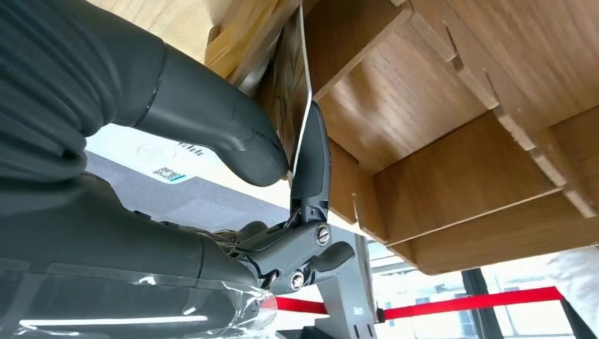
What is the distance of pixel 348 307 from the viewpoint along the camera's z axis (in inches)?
48.07

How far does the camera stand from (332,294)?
1.250 meters

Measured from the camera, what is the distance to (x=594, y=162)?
0.173 meters

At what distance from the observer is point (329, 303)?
124.6 centimetres

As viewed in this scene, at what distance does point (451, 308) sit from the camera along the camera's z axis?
132.4 cm

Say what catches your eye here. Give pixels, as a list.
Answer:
- thin room key card [302, 85]
- box [437, 105]
